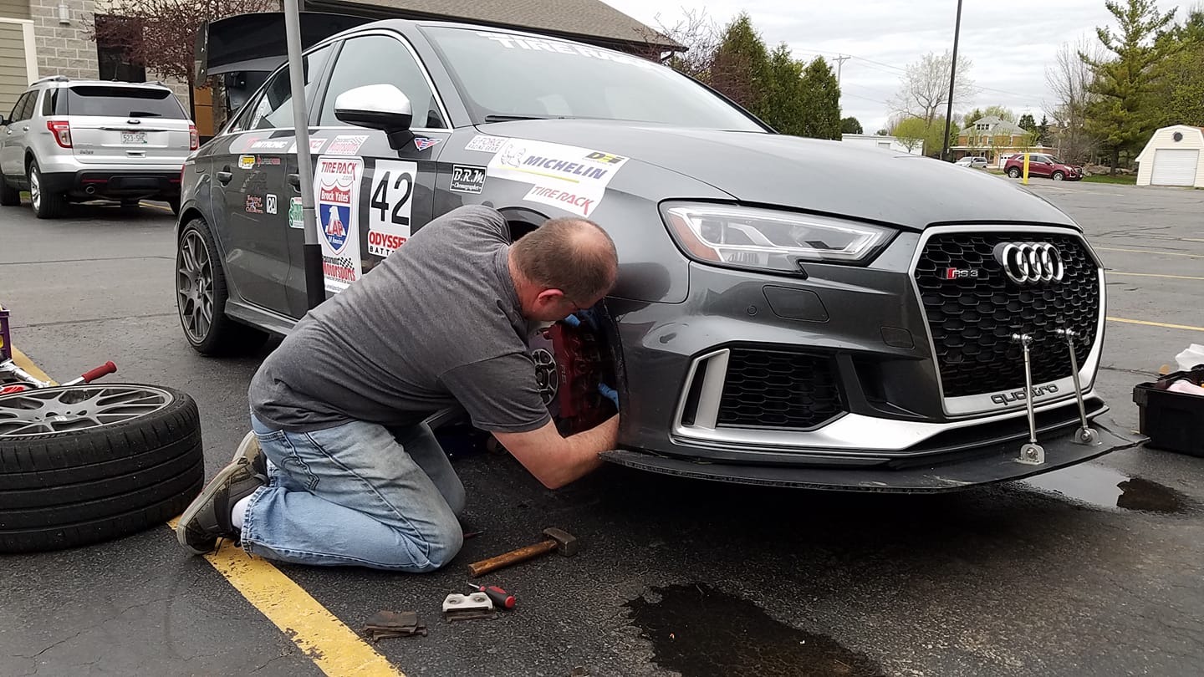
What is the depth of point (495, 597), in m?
2.402
